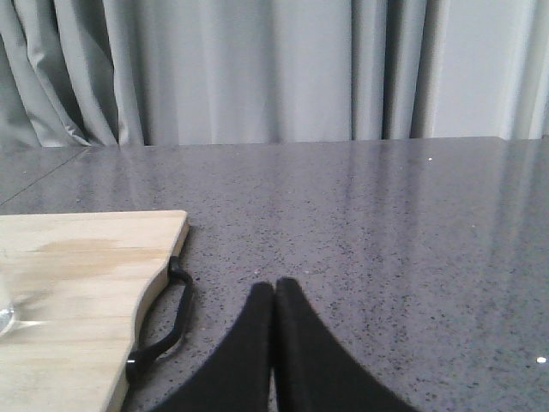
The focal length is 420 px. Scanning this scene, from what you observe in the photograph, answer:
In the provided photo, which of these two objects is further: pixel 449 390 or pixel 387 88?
pixel 387 88

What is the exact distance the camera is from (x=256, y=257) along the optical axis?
344mm

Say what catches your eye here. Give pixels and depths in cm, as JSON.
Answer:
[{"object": "black handle", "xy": [183, 311], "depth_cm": 25.9}]

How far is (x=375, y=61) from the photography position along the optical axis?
0.665 metres

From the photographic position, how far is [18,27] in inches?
24.03

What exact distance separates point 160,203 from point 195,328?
221 millimetres

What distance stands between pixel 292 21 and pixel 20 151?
472mm

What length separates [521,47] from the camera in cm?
63.8

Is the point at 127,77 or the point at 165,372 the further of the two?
the point at 127,77

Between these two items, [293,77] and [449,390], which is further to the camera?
[293,77]

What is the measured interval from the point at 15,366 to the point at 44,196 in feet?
1.032

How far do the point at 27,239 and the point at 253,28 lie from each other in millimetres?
450

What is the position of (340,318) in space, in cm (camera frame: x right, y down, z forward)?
(4.0, 7.8, 26.9)

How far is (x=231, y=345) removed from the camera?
81mm

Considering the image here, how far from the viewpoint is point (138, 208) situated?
44.7 centimetres

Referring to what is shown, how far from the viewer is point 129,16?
2.099 feet

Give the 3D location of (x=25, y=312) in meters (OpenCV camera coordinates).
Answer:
(-0.150, 0.068, 0.251)

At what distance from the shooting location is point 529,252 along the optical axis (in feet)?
1.126
